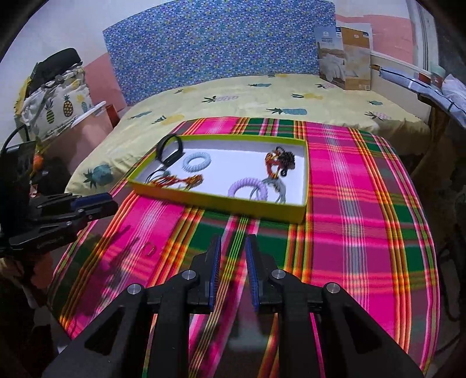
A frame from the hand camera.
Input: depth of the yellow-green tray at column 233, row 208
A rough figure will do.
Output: 9 inches
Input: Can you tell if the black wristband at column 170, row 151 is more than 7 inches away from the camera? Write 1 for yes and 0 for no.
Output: 1
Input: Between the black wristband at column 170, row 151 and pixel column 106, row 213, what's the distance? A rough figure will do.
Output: 9 inches
